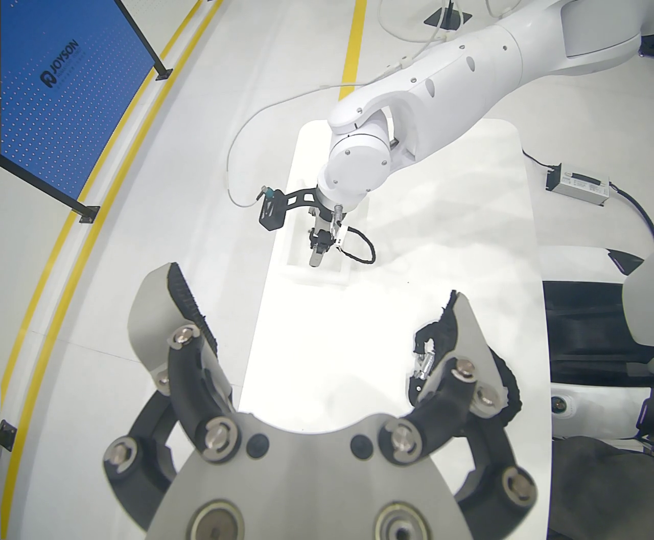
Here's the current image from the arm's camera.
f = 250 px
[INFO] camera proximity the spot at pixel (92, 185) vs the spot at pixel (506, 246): The spot at pixel (506, 246).
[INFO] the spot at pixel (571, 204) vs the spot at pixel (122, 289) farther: The spot at pixel (122, 289).
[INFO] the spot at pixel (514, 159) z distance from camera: 0.580 meters.
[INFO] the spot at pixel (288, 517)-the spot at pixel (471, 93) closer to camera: The spot at pixel (288, 517).
